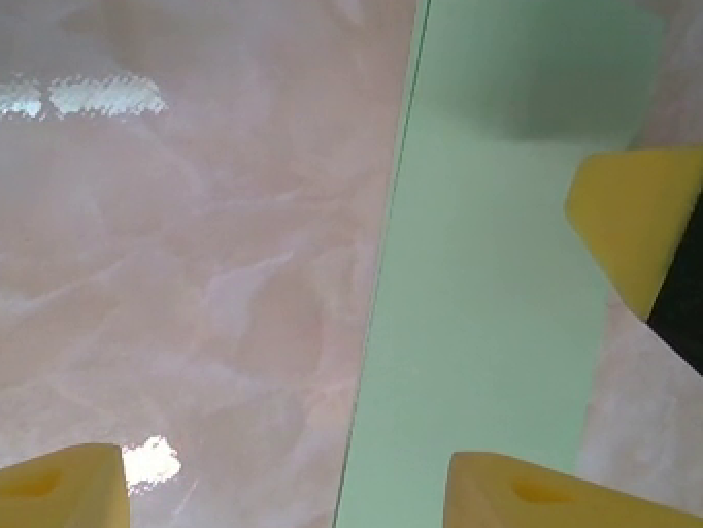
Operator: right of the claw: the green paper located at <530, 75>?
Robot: Yes.
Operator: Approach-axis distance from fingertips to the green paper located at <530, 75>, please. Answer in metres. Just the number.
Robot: 0.127
